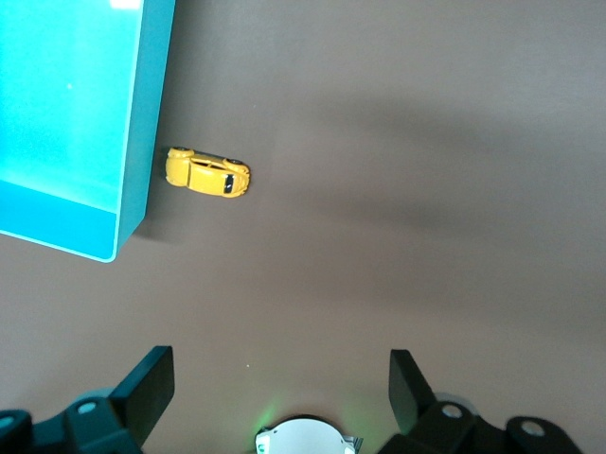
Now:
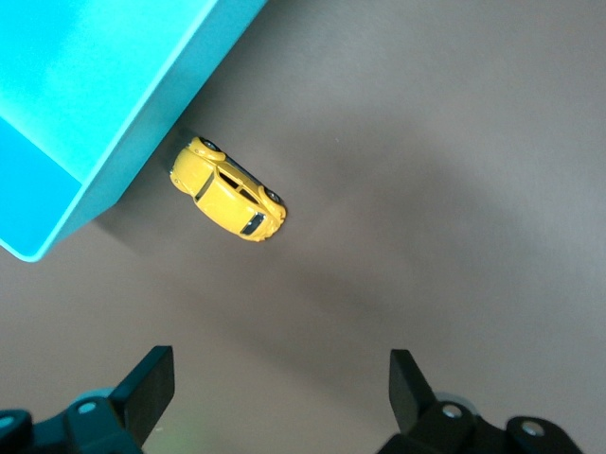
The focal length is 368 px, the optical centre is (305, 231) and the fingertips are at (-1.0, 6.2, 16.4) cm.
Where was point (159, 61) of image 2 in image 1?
[123, 112]
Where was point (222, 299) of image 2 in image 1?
[240, 247]
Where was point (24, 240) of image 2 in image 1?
[100, 251]
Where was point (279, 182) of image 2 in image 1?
[234, 151]
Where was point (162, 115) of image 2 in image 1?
[143, 143]
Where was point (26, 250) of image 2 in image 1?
[104, 255]
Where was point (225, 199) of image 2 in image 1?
[204, 176]
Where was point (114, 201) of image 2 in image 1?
[142, 216]
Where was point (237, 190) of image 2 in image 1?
[208, 166]
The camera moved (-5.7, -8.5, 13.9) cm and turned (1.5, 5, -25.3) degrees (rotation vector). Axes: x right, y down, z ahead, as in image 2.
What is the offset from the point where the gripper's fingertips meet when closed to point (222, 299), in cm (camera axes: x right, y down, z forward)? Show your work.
In image 1: (240, 247)
Lens distortion: small
With the camera's turn undone = (240, 247) rotated by (-1.5, -5, 25.3) degrees = (205, 220)
Parallax in y = 220 - 299 = -79 px
Pixels from centre = 220 - 231 = -11 px
Depth = (focal length * move down - pixels from centre * move ahead) / parallax = (368 * (-8.5) - (-11) * 13.9) / (-79) = (-3128 - (-152.9)) / (-79) = -2975.1 / (-79) = 37.7 cm
Right of the camera = (x - centre x) * depth / focal length = (222 - 305) * 37.7 / 368 = -8.5 cm
Down from the camera = (y - centre y) * depth / focal length = (299 - 231) * 37.7 / 368 = 7.0 cm
From the fingertips = (right, down, depth) - fingertips = (-8.5, 7.0, 37.7) - (-1.0, 6.2, 16.4) = (-7.5, 0.8, 21.3) cm
Between the fingers? no
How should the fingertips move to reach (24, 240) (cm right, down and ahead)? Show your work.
In image 1: (100, 251)
Lens distortion: small
With the camera's turn undone = (100, 251) rotated by (-1.5, -5, 25.3) degrees = (67, 160)
Parallax in y = 160 - 240 = -80 px
Pixels from centre = 160 - 231 = -71 px
Depth = (focal length * move down - pixels from centre * move ahead) / parallax = (368 * (-8.5) - (-71) * 13.9) / (-80) = (-3128 - (-986.9)) / (-80) = -2141.1 / (-80) = 26.8 cm
Right of the camera: about -20.8 cm
Down from the camera: about 0.7 cm
From the fingertips = (right, down, depth) - fingertips = (-20.8, 0.7, 26.8) - (-1.0, 6.2, 16.4) = (-19.8, -5.5, 10.4) cm
Between the fingers? no
